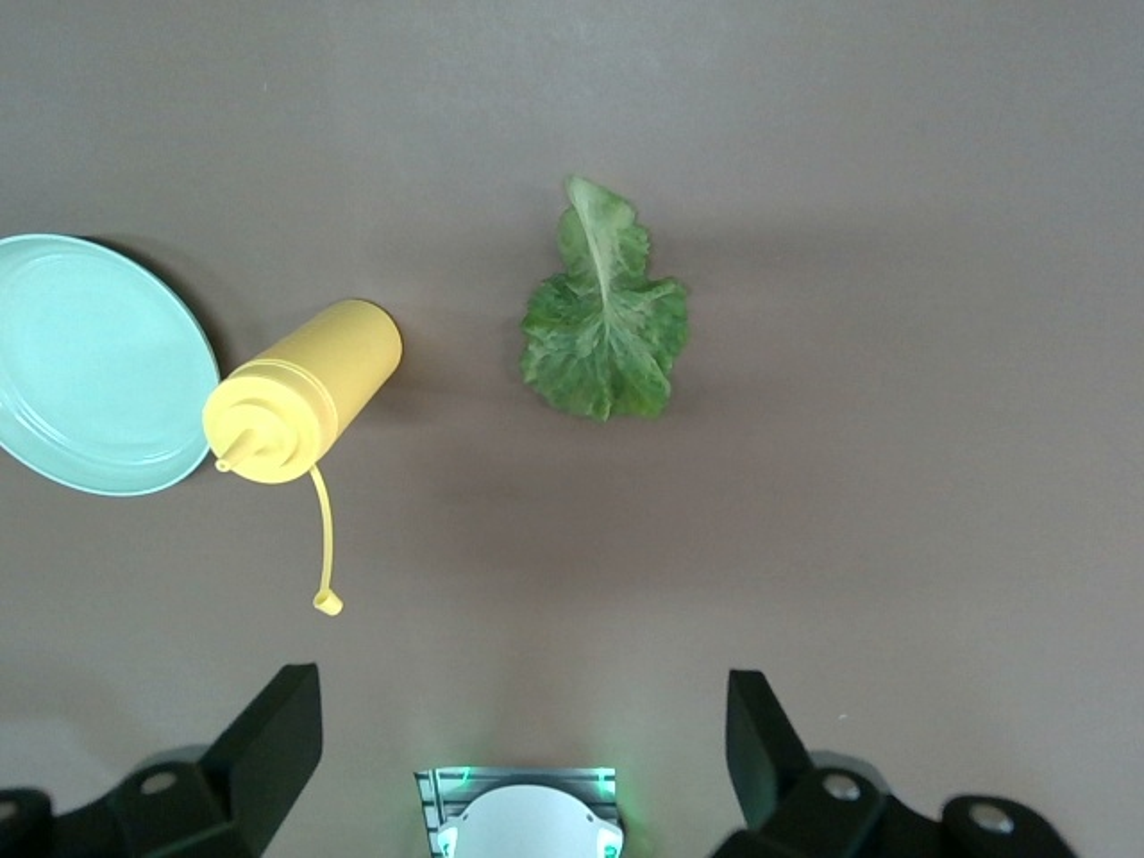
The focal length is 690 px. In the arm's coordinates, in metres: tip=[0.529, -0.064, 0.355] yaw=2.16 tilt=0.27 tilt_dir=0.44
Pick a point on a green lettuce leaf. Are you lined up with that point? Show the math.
Green lettuce leaf: at (605, 329)
Where the gripper would land: (575, 333)
Gap right in the picture: about 0.021 m
Gap up in the picture: about 0.002 m
Picture right, in the arm's axes = (cos(yaw), sin(yaw)) = (cos(2.16), sin(2.16)) = (-0.556, 0.831)
Picture up, in the arm's axes = (-sin(yaw), cos(yaw)) = (-0.831, -0.556)
Move = gap right * picture right + gap up * picture up = 0.021 * (-0.556, 0.831) + 0.002 * (-0.831, -0.556) = (-0.013, 0.016) m
Target = tip + move = (0.529, -0.064) + (-0.013, 0.016) = (0.516, -0.048) m
Distance to move = sqrt((-0.013)^2 + 0.016^2) = 0.021 m
Lined up (within 0.02 m)? 0.021 >= 0.02, so no
